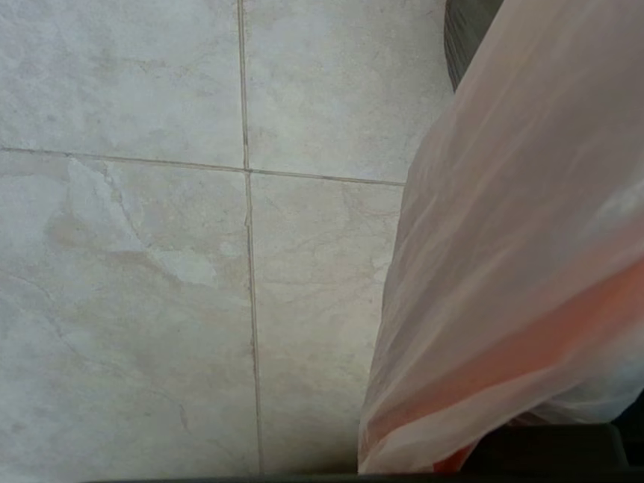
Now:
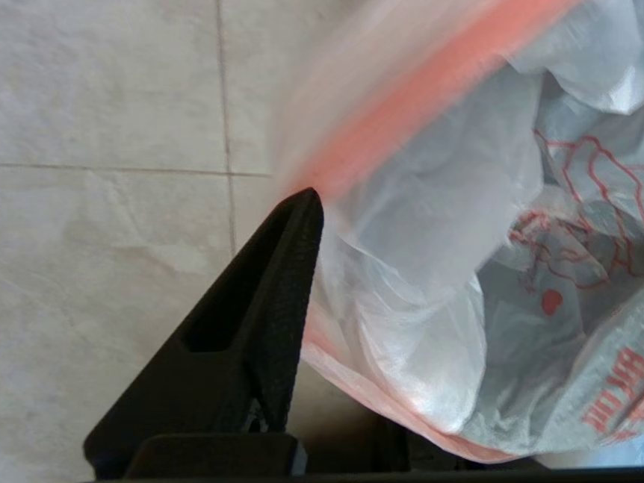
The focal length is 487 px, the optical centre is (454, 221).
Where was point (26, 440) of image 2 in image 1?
[13, 452]
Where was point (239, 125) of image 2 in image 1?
[261, 110]
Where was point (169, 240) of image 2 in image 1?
[172, 246]
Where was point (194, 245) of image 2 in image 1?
[203, 253]
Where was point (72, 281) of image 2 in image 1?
[57, 287]
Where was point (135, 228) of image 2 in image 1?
[131, 229]
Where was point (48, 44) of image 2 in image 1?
out of view
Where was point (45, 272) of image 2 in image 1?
[25, 274]
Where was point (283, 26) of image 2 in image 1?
out of view
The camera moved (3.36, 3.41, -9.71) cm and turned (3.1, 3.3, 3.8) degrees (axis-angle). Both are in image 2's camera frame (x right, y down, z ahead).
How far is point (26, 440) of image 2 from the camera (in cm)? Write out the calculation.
Match in image 1: (13, 452)
Lens distortion: small
Without the rotation = (13, 452) rotated by (-3.1, -3.3, -3.8) degrees = (-37, 532)
Parallax in y = 532 - 440 = 92 px
Pixels from centre = 532 - 221 = 311 px
Depth = (focal length · move down - pixels from centre · move ahead) / parallax = (487 · 3.41 - 311 · (-9.71)) / 92 = (1660.67 - (-3019.81)) / 92 = 4680.48 / 92 = 50.9 cm
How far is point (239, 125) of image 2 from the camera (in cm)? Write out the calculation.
Match in image 1: (261, 110)
Lens distortion: small
Without the rotation = (261, 110) rotated by (-3.1, -3.3, -3.8) degrees = (224, 149)
Parallax in y = 149 - 125 = 24 px
Pixels from centre = 149 - 221 = -72 px
Depth = (focal length · move down - pixels from centre · move ahead) / parallax = (487 · 3.41 - (-72) · (-9.71)) / 24 = (1660.67 - 699.12) / 24 = 961.55 / 24 = 40.1 cm
